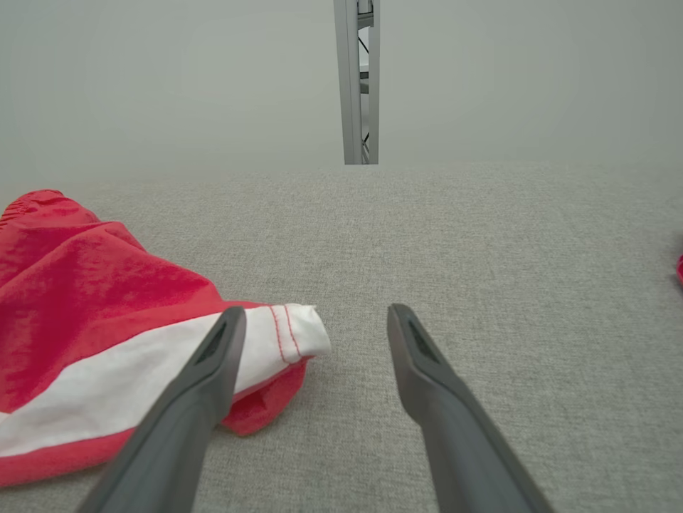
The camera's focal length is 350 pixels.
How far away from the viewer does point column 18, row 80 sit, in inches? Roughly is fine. 24
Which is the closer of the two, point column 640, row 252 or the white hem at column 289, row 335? white hem at column 289, row 335
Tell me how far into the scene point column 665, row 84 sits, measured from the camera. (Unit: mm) 518
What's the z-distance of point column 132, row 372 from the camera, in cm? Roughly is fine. 13
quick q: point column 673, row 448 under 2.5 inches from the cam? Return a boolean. false
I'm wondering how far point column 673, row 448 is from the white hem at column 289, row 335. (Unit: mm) 154
